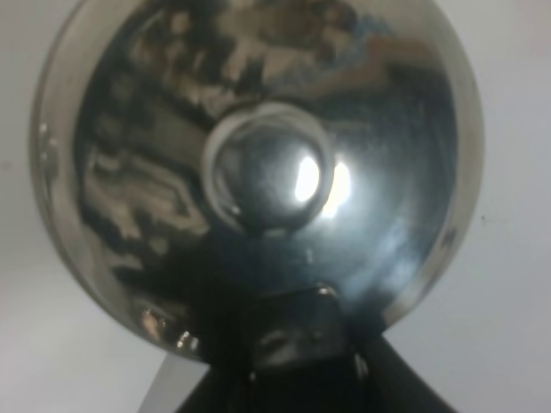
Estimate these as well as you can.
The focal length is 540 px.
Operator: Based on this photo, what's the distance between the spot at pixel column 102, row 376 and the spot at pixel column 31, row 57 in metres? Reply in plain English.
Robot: About 0.20 meters.
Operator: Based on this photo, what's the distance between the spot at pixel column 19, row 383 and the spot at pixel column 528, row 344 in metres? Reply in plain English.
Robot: About 0.26 meters.
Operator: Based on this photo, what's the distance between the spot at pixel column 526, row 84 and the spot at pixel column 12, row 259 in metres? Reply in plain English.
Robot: About 0.25 meters.
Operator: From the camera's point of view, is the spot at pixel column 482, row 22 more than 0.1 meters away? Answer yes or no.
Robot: yes
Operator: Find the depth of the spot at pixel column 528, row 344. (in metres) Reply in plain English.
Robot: I'd say 0.30 meters.
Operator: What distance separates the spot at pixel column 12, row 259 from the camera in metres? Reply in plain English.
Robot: Roughly 0.21 meters from the viewpoint.
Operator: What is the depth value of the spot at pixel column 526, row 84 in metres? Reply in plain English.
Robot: About 0.27 meters from the camera.
